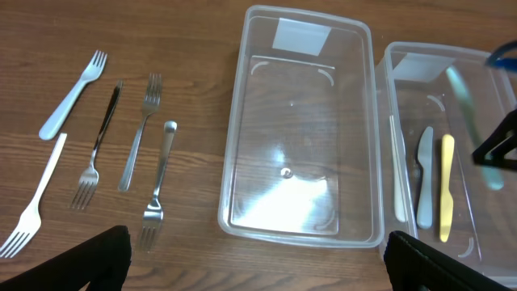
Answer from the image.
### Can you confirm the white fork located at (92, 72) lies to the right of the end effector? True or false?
false

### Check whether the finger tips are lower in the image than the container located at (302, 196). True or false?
True.

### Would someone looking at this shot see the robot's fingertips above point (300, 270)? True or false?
True.

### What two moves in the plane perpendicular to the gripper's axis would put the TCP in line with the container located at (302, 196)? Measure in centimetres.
The sideways and vertical offset from the gripper's axis to the container located at (302, 196) is 6.4 centimetres right and 16.7 centimetres down.

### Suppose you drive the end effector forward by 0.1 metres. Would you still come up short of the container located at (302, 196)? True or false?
true

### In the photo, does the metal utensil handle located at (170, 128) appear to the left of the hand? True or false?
true

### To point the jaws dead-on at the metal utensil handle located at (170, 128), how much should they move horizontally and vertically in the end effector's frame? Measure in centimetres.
It's 13.7 centimetres left and 7.9 centimetres down in the gripper's frame.

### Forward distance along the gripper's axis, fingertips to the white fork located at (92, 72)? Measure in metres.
The white fork located at (92, 72): 0.352 metres.

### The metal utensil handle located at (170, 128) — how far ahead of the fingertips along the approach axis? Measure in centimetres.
Looks like 30.2 centimetres.

